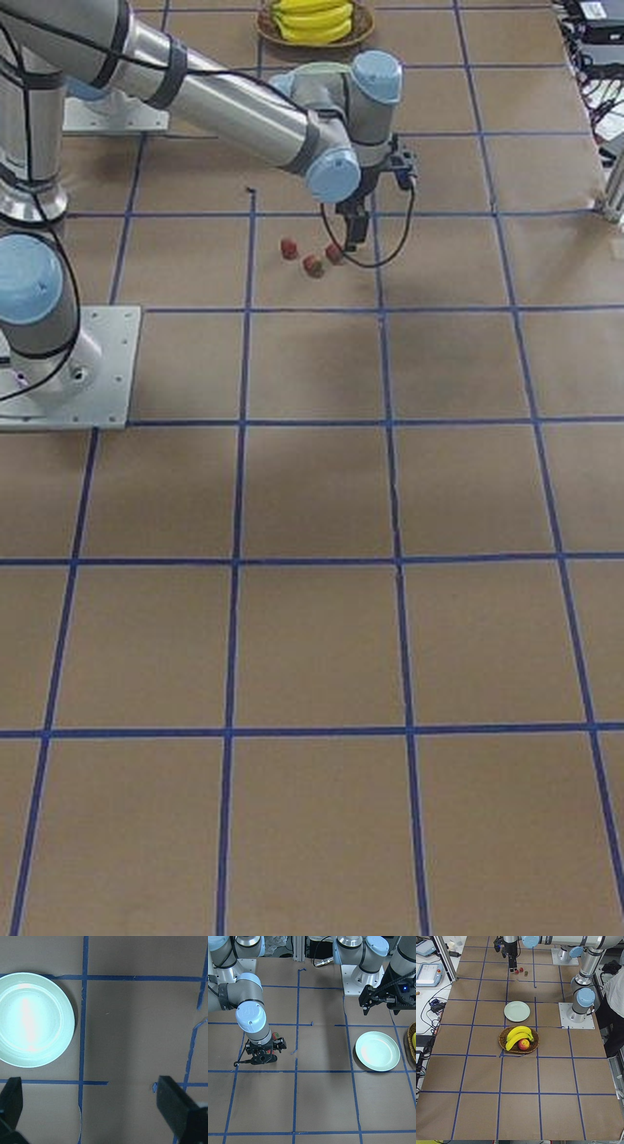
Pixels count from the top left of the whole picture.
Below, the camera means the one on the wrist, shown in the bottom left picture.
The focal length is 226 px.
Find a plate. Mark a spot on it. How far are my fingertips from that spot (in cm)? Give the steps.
Where the fingertips would meet: at (89, 1082), depth: about 15.9 cm
Plate: at (25, 1019), depth: about 47.2 cm
Forward = object depth - fingertip depth = 47.2 - 15.9 = 31.3 cm
Right of the fingertips: about -11.0 cm
Down from the fingertips: about -5.5 cm
Distance = sqrt(forward^2 + right^2 + down^2) = sqrt(31.3^2 + (-11.0)^2 + (-5.5)^2) = 33.6 cm
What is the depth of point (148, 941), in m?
0.43
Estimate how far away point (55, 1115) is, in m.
0.54
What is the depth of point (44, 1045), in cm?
48.5
